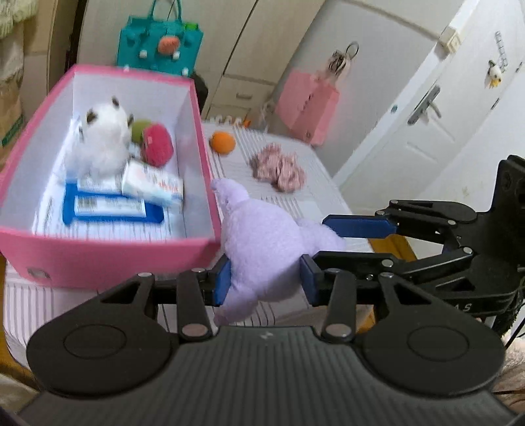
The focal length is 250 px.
Q1. So which is further, the orange ball at column 221, row 142 or the pink box at column 86, row 262?
A1. orange ball

Q2. Would you mind estimating how wide the orange ball at column 221, row 142 is, in centimetres? Just the number.
A2. 4.5

Q3. So how far away from us is the purple plush toy at column 263, row 242 in this picture, in centimetres? Just the number.
A3. 14.2

